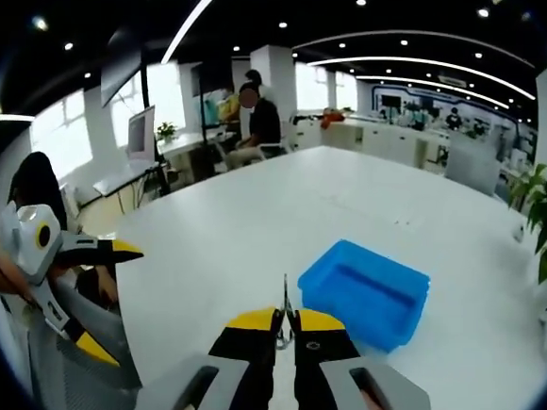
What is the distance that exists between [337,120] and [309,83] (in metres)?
2.919

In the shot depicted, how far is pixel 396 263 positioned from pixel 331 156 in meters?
0.787

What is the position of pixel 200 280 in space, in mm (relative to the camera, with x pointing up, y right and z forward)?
(-132, -131, 319)

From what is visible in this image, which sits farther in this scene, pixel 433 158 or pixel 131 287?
pixel 433 158

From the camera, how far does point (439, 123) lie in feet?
11.304

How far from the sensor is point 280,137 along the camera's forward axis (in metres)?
2.134

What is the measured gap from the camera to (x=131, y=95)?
288.5 cm

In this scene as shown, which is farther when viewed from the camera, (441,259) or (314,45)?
(314,45)

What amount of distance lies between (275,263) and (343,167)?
597mm

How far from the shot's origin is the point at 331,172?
29.07 inches

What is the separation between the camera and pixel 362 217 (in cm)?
45.5

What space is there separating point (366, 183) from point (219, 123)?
1.446 meters

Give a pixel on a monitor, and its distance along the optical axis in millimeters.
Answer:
(141, 132), 673 millimeters

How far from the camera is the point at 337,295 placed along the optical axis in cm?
27.0

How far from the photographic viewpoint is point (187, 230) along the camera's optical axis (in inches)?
18.30

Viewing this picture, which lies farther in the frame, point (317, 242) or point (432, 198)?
point (432, 198)

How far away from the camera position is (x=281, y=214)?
1.635 ft

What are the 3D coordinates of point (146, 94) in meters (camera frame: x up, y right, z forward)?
(0.498, -0.577, 0.660)
